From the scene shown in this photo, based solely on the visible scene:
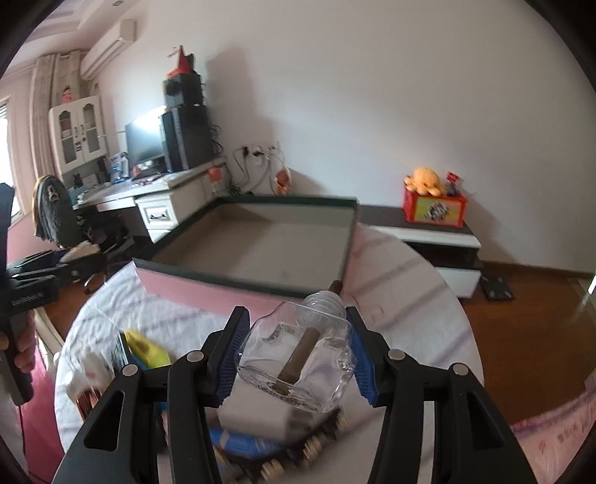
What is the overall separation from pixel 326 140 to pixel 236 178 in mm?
625

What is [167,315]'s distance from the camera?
252 millimetres

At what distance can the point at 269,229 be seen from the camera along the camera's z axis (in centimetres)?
41.0

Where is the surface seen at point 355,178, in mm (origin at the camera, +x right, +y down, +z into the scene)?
(353, -439, 1230)

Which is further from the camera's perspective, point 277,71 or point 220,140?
point 220,140

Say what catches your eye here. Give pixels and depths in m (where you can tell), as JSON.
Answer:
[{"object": "clear glass bottle", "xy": [298, 361]}, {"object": "open box", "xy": [257, 238], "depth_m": 0.387}]

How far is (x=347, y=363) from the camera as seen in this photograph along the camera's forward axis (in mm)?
94

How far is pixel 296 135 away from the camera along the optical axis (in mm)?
1184

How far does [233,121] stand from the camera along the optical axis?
1211 millimetres

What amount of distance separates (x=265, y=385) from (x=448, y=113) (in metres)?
1.416

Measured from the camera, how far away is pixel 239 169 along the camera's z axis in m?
1.365

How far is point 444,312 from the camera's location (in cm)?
21.3

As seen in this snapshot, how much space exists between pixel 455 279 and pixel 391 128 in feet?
2.819

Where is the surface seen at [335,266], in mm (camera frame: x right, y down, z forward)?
(56, 15, 304)

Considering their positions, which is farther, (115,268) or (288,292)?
(115,268)

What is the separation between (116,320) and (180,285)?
0.422 feet

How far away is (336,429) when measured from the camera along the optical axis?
133 millimetres

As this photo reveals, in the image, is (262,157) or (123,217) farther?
(123,217)
